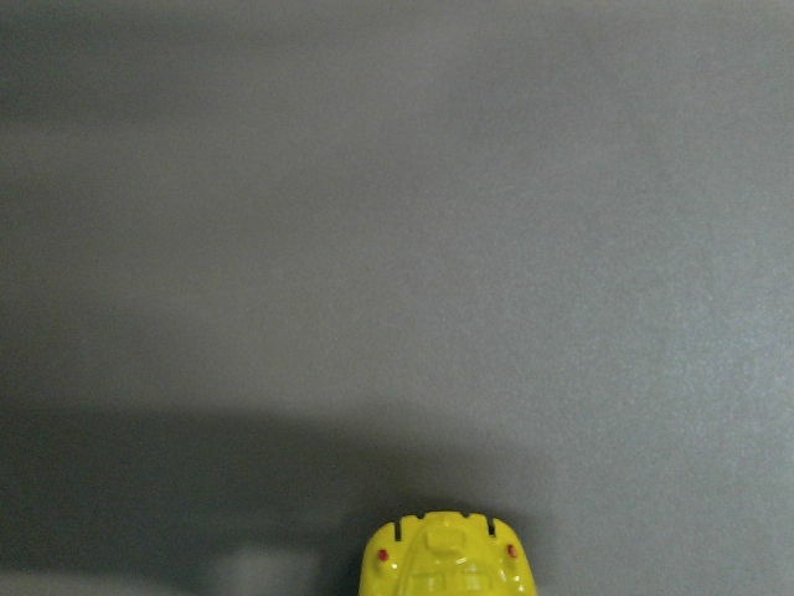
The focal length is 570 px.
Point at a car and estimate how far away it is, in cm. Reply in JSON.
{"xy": [437, 553], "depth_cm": 14.5}
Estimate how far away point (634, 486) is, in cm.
16.7
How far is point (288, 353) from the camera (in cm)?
15.9
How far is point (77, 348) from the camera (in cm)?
15.5
